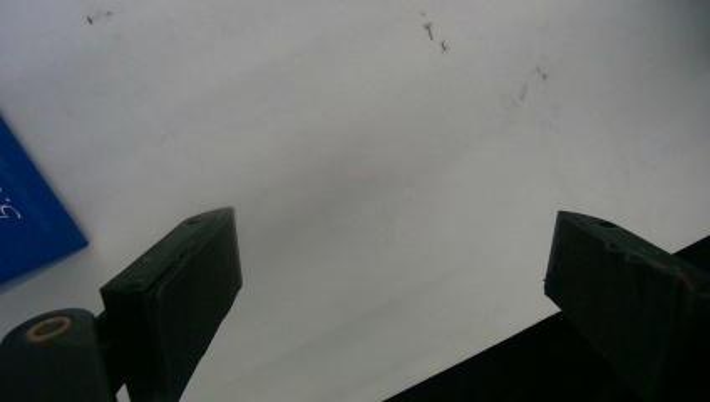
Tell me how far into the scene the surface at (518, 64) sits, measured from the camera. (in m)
Approximately 0.175 m
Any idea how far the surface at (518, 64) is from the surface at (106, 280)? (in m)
Approximately 0.220 m
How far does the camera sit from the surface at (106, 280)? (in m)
Approximately 0.168 m
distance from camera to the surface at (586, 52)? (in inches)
Approximately 7.0 in
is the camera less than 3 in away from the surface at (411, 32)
Nope
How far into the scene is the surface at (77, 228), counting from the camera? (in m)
Approximately 0.161 m
